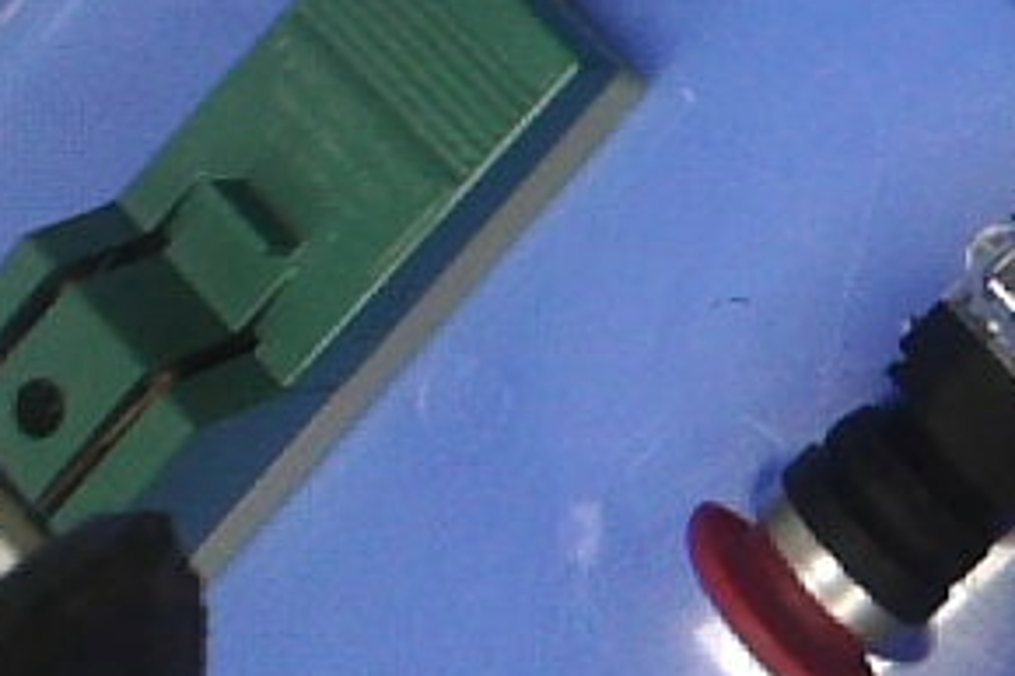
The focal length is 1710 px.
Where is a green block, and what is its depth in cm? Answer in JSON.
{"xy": [428, 89], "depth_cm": 25.4}
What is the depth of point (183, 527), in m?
0.267
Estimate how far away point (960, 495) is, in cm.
23.3
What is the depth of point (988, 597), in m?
0.258
